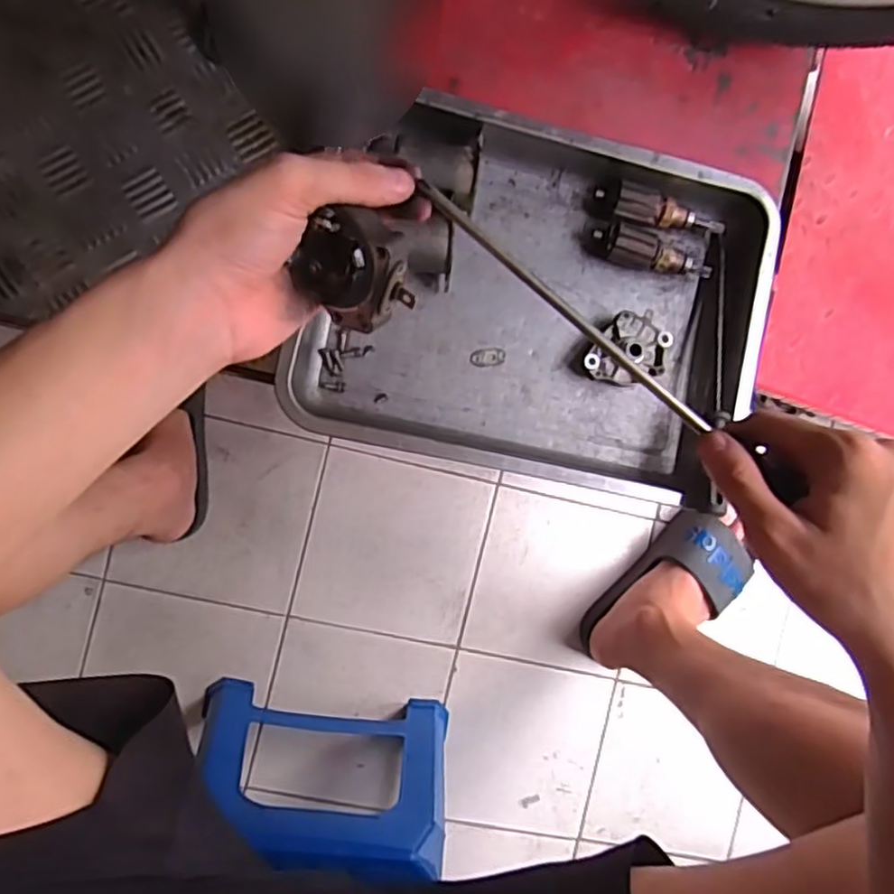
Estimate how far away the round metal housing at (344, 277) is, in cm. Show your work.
Edges: (351, 207), (351, 331)
True size ≈ 5.8 cm
Apparent size = 331 - 207 = 124 px
Focal length ≈ 680 px
Depth = focal length · true size / apparent size = 680 · 5.8 / 124 = 31.8 cm
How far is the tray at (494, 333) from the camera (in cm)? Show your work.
Edges: (273, 375), (720, 498)
True size ≈ 39.6 cm
Apparent size = √((720 - 273)² + (498 - 375)²) = 464 px
Depth = focal length · true size / apparent size = 680 · 39.6 / 464 = 58.0 cm
